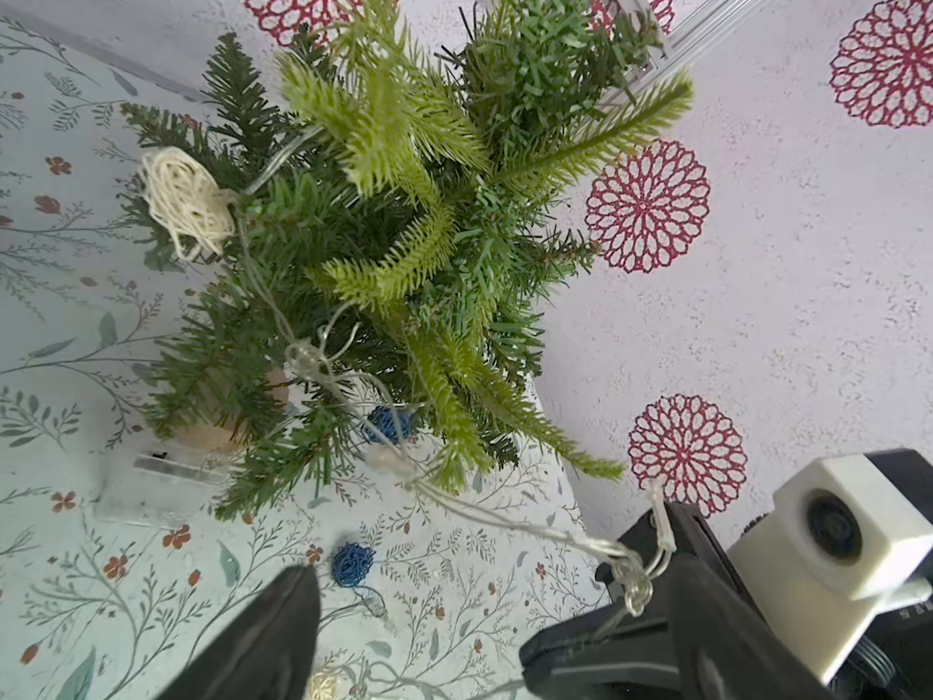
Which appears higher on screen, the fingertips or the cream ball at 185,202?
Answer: the cream ball at 185,202
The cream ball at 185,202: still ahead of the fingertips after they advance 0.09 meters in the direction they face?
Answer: yes
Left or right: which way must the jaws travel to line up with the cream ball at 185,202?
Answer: left
